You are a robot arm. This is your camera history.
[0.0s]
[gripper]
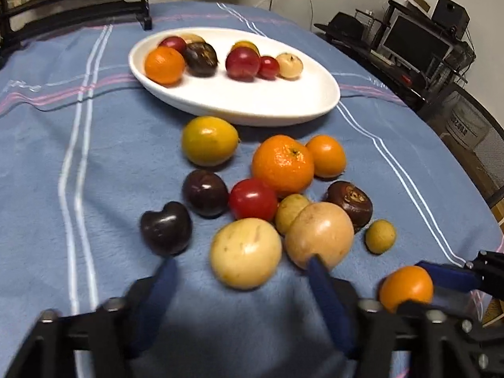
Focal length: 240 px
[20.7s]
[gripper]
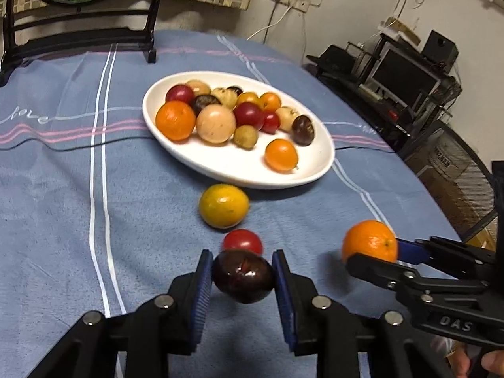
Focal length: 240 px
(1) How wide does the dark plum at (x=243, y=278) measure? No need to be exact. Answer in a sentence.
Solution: It's about 3cm across.
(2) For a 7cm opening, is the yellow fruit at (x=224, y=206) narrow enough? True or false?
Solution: true
